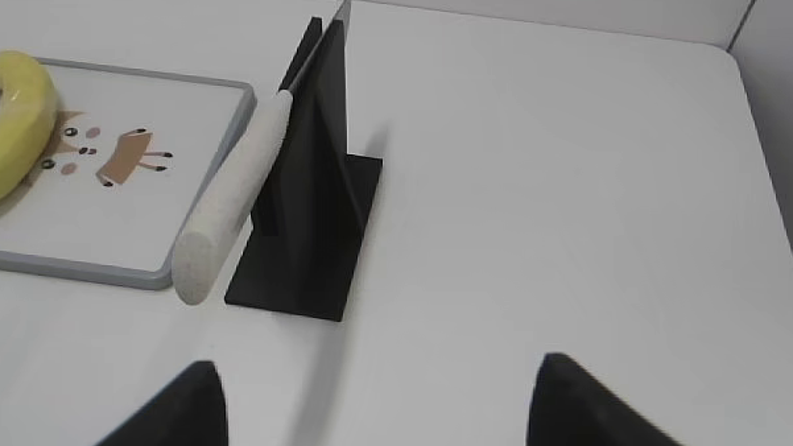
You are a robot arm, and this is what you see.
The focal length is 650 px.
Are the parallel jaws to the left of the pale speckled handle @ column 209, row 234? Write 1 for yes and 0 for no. 0
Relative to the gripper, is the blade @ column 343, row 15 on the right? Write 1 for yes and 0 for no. 0
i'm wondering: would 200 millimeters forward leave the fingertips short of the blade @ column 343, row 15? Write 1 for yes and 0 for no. 1
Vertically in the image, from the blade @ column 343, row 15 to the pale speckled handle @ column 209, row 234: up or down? down
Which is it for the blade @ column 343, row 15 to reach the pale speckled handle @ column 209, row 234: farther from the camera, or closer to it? closer
